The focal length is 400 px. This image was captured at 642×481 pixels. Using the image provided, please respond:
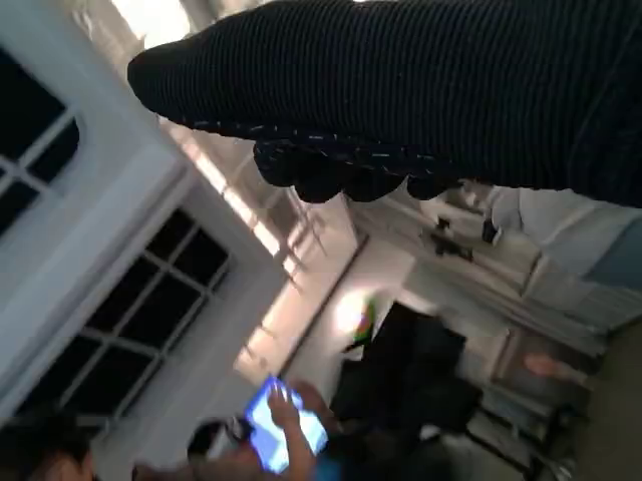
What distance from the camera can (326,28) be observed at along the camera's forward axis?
0.060m

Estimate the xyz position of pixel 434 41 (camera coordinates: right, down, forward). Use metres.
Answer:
(0.016, -0.027, 0.054)

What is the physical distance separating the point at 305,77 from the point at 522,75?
0.099ft

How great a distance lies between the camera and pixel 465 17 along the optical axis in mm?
53

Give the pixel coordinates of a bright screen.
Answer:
[309, 430]

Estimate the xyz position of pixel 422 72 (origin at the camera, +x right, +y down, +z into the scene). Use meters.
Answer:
(0.014, -0.023, 0.056)

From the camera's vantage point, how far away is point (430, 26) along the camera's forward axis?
55 millimetres

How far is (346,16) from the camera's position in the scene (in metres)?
0.060

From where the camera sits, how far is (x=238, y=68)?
0.067 m

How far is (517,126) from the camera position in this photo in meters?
0.052

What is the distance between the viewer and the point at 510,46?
5.1 centimetres

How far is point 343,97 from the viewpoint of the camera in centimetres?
6.1
